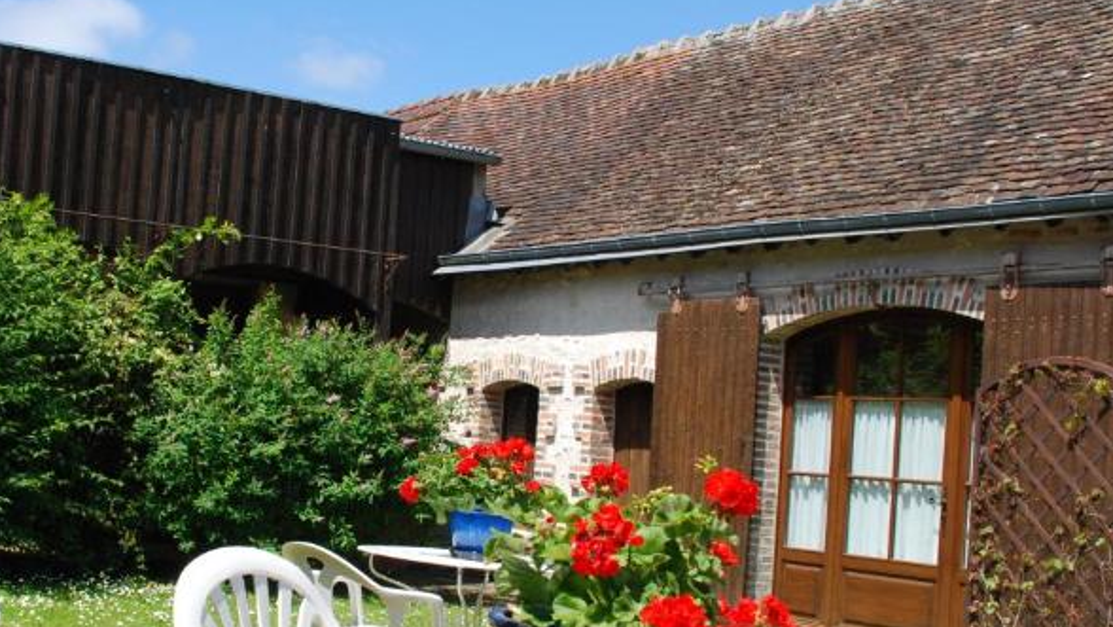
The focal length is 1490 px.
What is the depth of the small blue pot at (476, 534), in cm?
768.6
